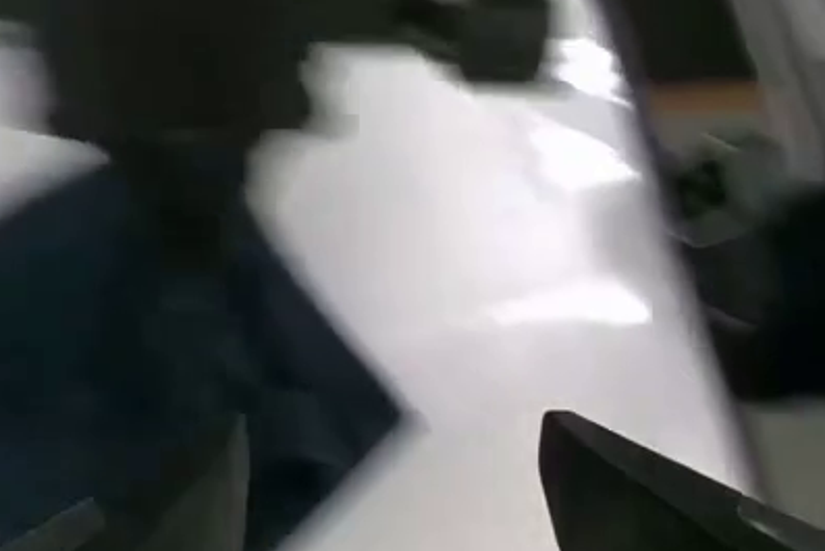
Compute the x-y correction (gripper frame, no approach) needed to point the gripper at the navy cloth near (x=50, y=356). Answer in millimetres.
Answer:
116 millimetres to the left and 40 millimetres down.
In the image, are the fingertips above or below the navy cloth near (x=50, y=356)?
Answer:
Below.
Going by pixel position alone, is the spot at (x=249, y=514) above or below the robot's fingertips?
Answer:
Below.
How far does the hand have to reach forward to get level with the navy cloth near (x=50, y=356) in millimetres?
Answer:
136 millimetres.
